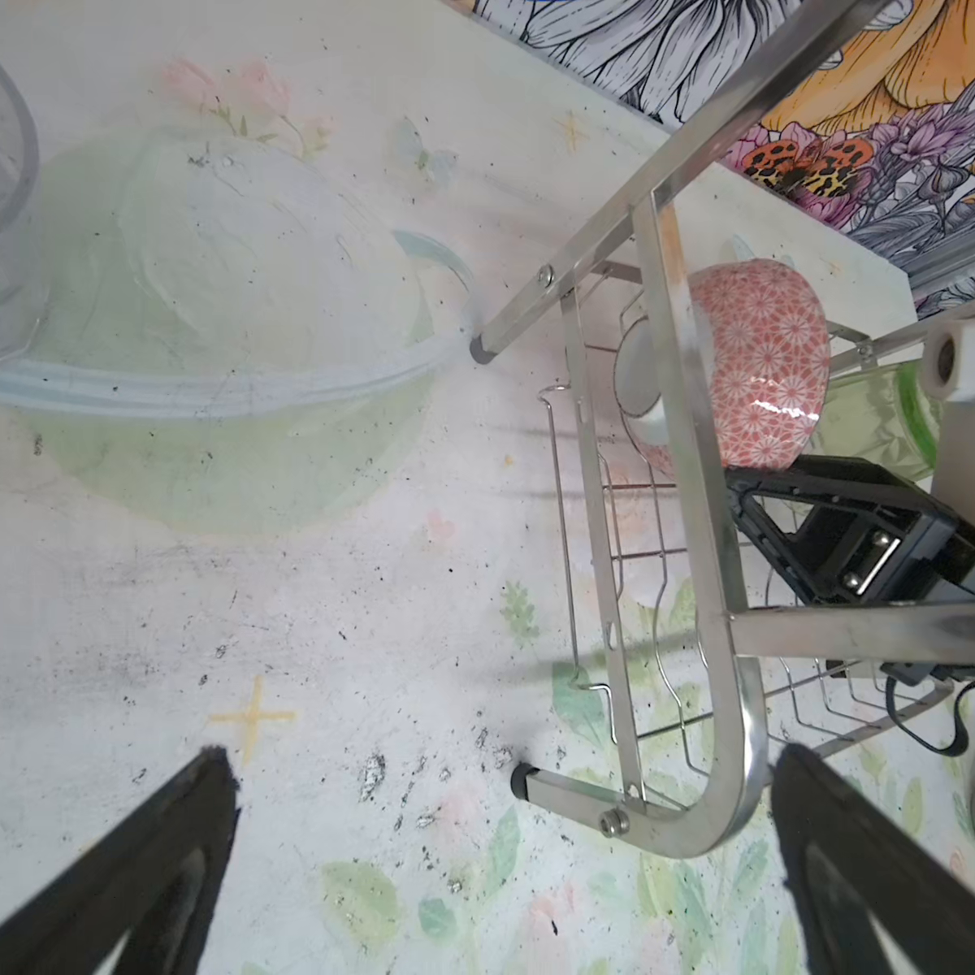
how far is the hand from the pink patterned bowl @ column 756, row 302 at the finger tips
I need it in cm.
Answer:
Close to 22.0 cm.
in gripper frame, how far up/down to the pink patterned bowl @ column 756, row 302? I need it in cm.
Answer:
It's 4.1 cm up.
